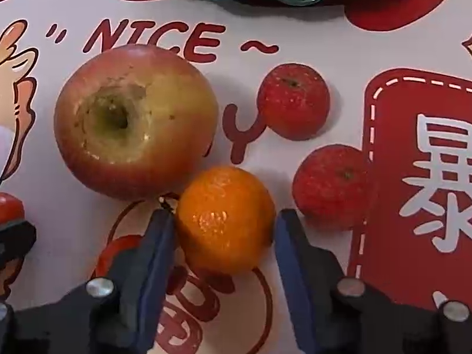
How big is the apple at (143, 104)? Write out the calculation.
Physical size ≈ 5.9 cm
Endpoints: (92, 189), (174, 53)
Size in pixels = √((174 − 92)² + (189 − 53)²) = 159 px
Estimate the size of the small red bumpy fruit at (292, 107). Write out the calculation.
Physical size ≈ 3.2 cm
Endpoints: (285, 137), (302, 65)
Size in pixels = √((302 − 285)² + (137 − 65)²) = 74 px
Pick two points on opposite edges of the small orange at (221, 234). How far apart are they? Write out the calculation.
Physical size ≈ 3.8 cm
Endpoints: (217, 272), (231, 166)
Size in pixels = √((231 − 217)² + (272 − 166)²) = 107 px
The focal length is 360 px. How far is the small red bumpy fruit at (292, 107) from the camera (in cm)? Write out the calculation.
Distance = focal length × physical size / size in pixels = 360 × 3.2 / 74 = 15.6 cm
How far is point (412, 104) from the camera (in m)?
0.16
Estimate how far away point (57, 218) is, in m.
0.16
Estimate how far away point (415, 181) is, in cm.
14.2
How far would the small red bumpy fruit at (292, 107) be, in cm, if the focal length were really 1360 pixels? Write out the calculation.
Distance = focal length × physical size / size in pixels = 1360 × 3.2 / 74 = 58.8 cm
